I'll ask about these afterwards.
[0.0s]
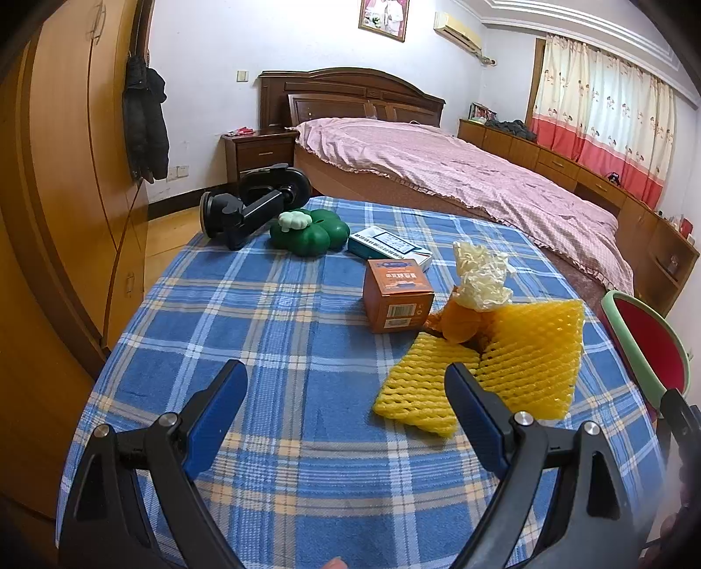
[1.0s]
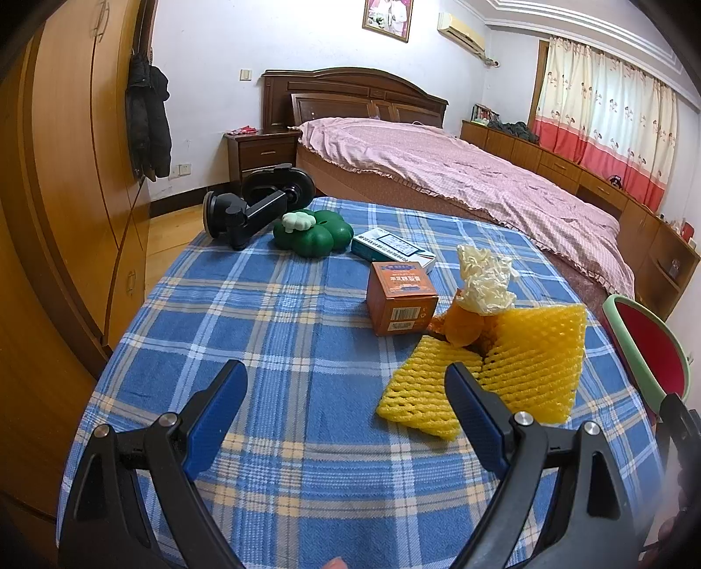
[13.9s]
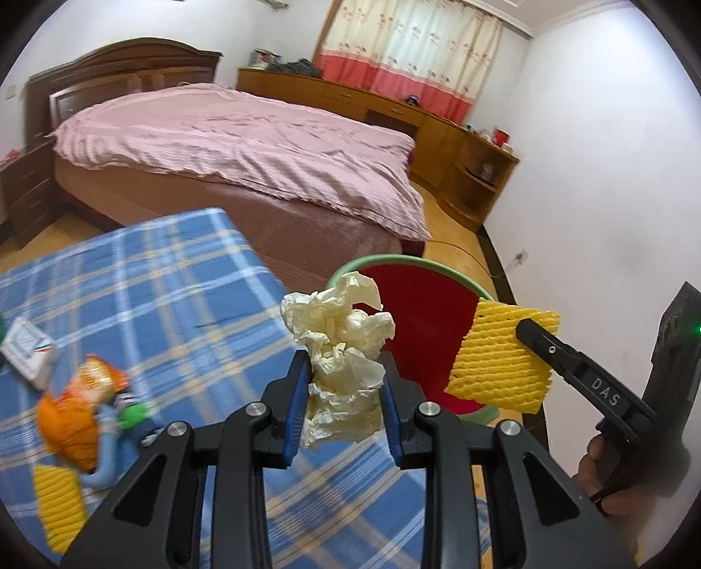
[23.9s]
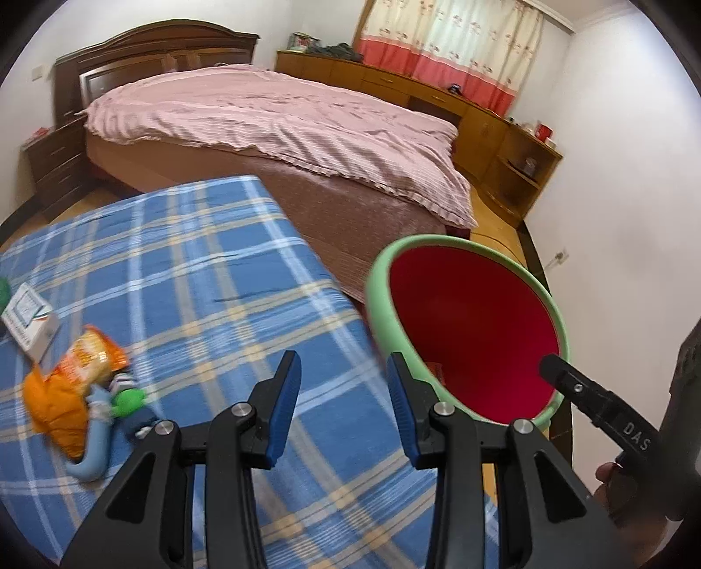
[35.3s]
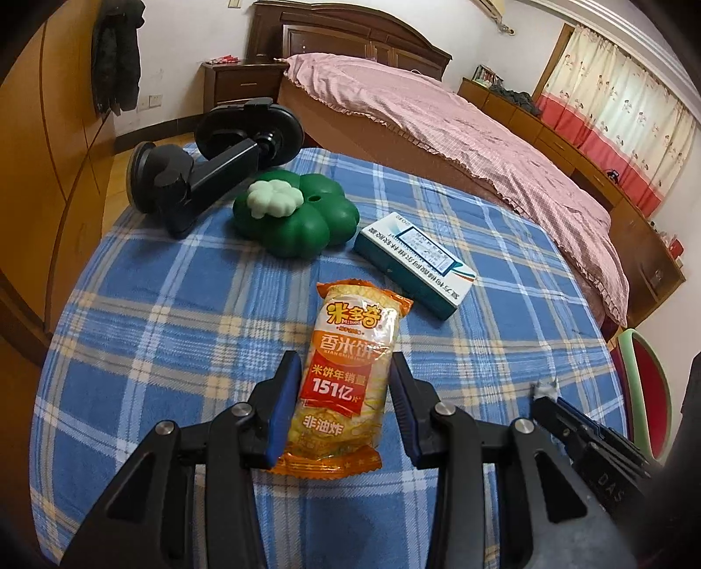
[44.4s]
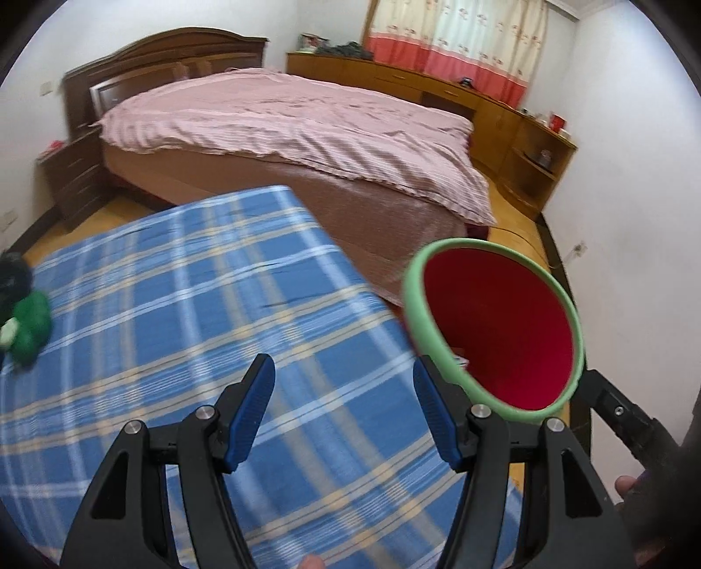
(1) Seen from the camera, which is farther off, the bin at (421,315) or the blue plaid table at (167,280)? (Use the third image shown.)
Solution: The bin.
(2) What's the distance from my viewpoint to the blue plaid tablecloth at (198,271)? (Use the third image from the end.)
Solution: 21.2 cm from the camera.
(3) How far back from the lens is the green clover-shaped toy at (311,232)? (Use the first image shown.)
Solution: The green clover-shaped toy at (311,232) sits about 29.3 cm away.
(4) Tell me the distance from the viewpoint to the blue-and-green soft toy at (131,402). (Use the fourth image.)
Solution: It's roughly 11.3 cm from the lens.
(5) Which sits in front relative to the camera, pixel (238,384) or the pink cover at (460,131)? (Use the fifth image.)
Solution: Pixel (238,384).
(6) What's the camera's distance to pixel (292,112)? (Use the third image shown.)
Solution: Roughly 145.9 cm.
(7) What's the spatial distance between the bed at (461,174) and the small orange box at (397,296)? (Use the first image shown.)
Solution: They're about 101.0 cm apart.
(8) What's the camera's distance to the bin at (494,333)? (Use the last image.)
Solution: About 38.5 cm.
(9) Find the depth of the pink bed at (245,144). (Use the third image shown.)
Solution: The depth is 75.0 cm.
